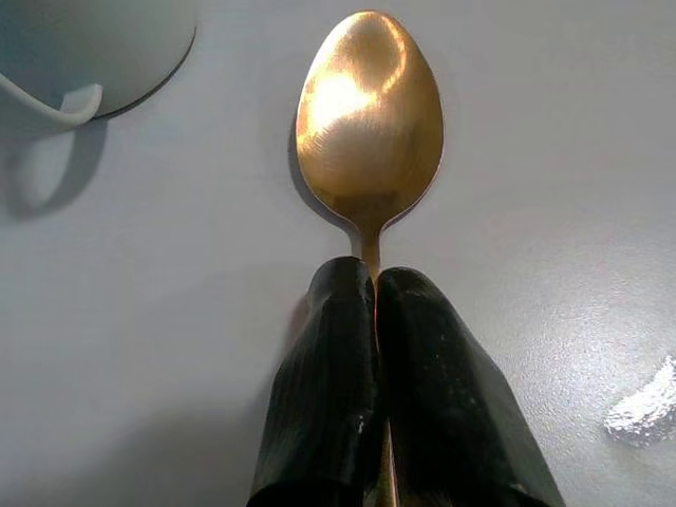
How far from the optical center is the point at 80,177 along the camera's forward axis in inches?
5.47

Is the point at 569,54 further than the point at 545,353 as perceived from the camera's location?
Yes

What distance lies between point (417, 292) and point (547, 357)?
0.047 m

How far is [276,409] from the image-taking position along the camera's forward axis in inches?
2.46

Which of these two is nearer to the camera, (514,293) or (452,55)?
(514,293)

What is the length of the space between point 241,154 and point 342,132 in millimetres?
34

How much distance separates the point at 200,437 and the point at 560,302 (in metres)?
0.096

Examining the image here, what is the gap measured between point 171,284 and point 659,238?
0.429 ft

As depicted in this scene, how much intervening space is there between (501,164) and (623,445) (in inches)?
2.93

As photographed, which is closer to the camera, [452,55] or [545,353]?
[545,353]

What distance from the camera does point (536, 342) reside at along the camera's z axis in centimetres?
10.6

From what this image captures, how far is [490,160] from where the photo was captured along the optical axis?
4.77 inches

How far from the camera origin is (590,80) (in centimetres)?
12.7

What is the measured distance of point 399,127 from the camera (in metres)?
0.117

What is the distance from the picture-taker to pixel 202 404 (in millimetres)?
109

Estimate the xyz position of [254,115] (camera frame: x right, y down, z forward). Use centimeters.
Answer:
(-2.6, -4.2, 13.5)

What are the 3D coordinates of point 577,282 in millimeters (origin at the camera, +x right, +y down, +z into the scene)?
(61, 9, 109)

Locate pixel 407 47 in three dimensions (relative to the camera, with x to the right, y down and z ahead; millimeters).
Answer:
(20, -56, 119)

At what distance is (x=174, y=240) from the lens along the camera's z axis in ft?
0.411

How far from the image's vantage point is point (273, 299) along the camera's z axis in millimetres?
115

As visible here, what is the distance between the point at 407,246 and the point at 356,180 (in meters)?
0.023
